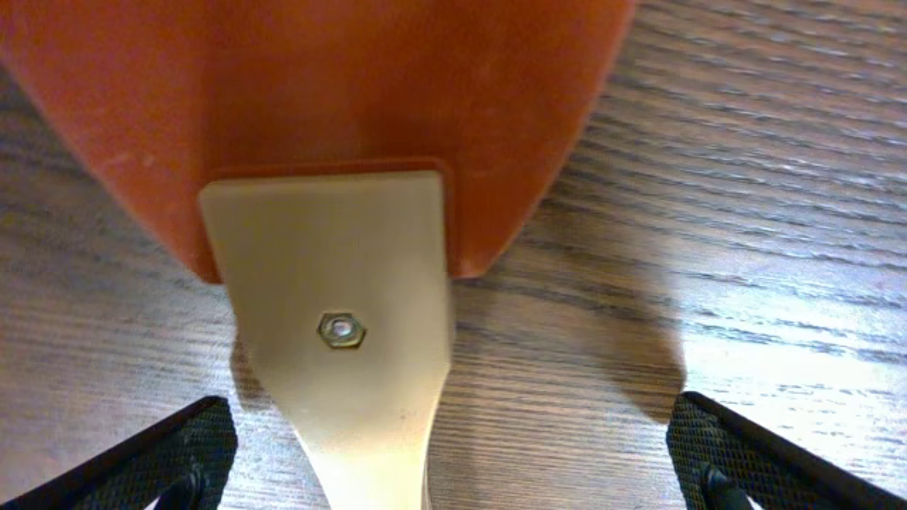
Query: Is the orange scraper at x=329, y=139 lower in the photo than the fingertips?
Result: No.
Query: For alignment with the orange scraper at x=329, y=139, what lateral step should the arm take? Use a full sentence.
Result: The sideways correction needed to align the end effector with the orange scraper at x=329, y=139 is 1.6 centimeters left.
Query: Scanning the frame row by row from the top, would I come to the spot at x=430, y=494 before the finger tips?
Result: No.
